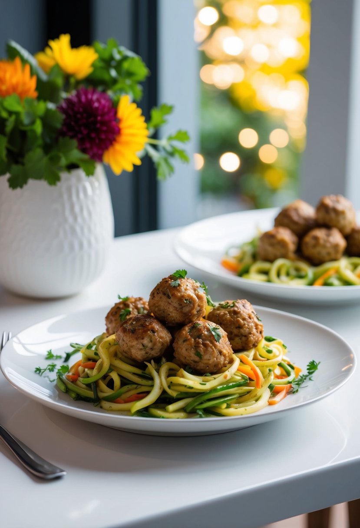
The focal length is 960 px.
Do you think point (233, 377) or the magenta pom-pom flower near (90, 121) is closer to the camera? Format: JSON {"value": "point (233, 377)"}
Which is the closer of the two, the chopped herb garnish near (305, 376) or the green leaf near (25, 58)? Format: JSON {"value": "chopped herb garnish"}
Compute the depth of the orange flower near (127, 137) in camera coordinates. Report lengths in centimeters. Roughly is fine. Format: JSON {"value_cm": 92}
